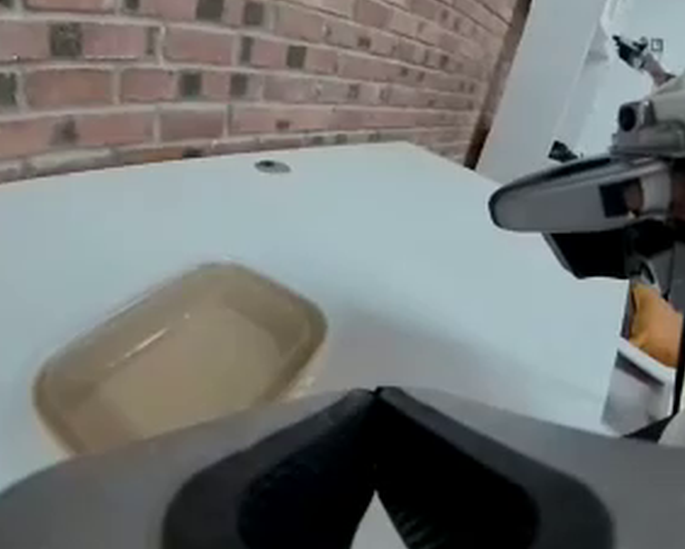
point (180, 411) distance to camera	8.5 in.
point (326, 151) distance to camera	27.3 in.
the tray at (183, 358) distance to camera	9.8 in.
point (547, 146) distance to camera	43.9 in.
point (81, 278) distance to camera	11.4 in.
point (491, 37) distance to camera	39.6 in.
